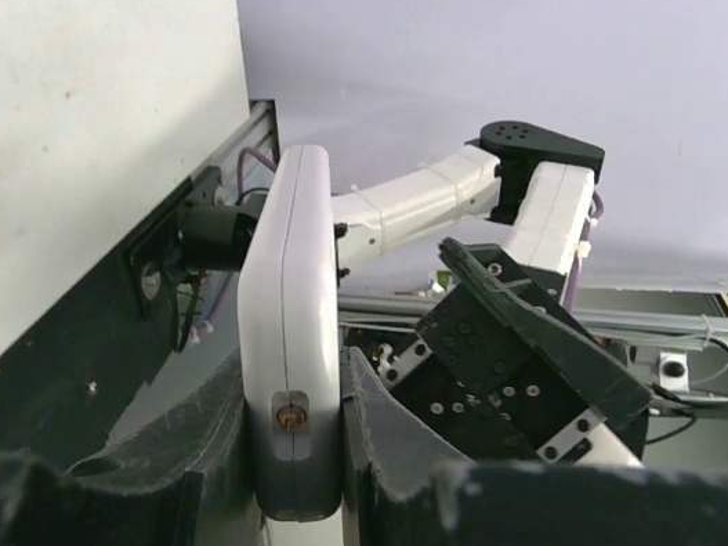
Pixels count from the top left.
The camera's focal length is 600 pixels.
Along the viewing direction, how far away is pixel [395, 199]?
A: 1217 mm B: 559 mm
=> B
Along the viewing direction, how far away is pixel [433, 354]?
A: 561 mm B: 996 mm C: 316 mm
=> C
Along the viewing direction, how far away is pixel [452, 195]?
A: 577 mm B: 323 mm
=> A
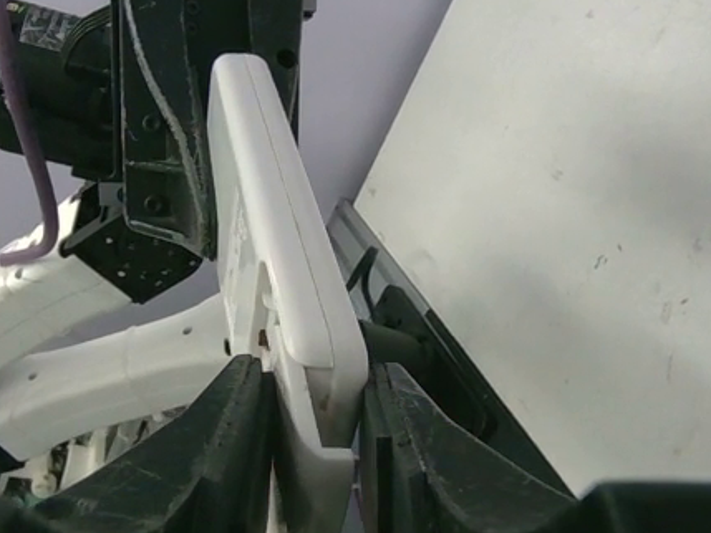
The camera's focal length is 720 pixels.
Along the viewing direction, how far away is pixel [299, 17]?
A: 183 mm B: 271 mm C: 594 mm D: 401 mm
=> B
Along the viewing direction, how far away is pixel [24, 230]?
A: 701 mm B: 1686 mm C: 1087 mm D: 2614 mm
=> A
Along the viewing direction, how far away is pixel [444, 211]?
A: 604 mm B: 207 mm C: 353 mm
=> A
